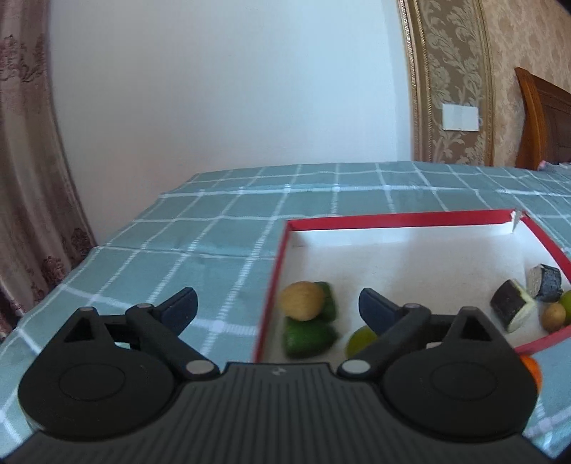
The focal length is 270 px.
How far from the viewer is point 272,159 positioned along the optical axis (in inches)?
32.53

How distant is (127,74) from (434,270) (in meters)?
0.952

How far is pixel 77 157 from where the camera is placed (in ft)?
2.486

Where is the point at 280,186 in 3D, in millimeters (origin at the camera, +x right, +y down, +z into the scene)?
(3, -76, 504)

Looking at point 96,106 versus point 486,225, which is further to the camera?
point 96,106

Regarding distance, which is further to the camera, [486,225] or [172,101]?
[172,101]

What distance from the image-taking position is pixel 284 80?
0.721 metres

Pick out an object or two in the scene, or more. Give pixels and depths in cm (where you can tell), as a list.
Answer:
- brown kiwi (302, 301): 16.7 cm
- yellow-green fruit (361, 342)
- red-rimmed tray (393, 218): 28.4 cm
- orange (532, 368)
- curtain (32, 178)
- small brown fruit (554, 317)

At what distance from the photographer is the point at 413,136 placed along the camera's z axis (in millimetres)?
715

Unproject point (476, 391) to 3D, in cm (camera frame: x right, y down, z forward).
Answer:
(4.7, 3.9, 4.1)

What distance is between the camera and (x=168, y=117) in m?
0.745

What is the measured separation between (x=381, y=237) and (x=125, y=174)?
0.855 m

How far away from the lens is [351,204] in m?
0.403

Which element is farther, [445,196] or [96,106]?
[96,106]

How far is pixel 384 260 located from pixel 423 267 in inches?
1.71

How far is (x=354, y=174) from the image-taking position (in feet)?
1.727

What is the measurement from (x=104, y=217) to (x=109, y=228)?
0.149 feet

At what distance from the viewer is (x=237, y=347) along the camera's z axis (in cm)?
19.8
